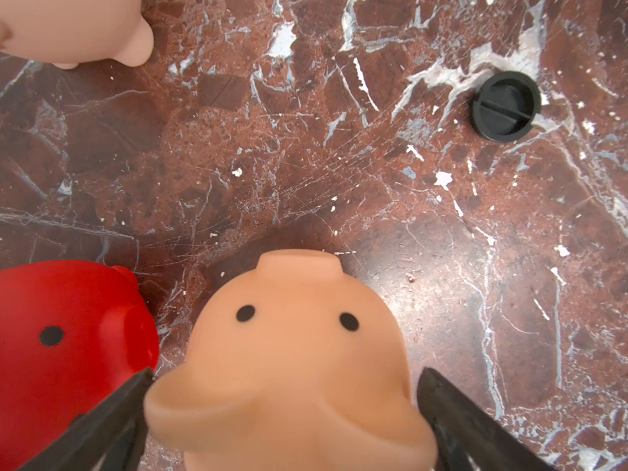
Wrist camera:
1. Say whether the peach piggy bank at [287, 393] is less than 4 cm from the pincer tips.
yes
